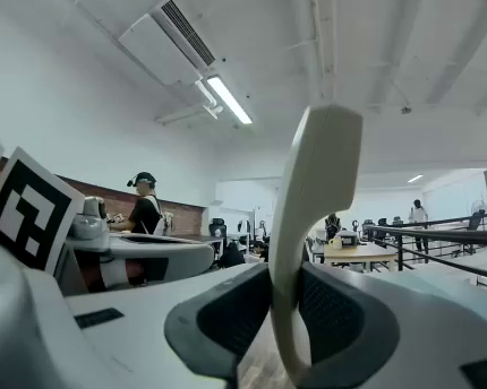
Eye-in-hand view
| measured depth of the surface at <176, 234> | 3763 mm |
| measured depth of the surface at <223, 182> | 5024 mm |
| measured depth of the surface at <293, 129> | 3909 mm |
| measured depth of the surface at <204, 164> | 4498 mm |
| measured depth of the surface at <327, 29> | 1478 mm |
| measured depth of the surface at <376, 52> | 1585 mm |
